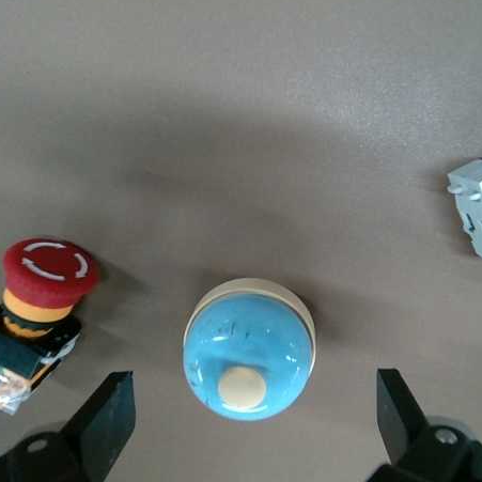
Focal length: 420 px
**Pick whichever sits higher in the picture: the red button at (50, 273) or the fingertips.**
the red button at (50, 273)

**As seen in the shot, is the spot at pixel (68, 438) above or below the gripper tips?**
below

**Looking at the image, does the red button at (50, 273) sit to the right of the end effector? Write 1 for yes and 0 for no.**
0

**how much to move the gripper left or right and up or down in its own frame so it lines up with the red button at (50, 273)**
left by 8.8 cm and up by 3.9 cm

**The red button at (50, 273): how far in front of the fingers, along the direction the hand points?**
1.6 cm

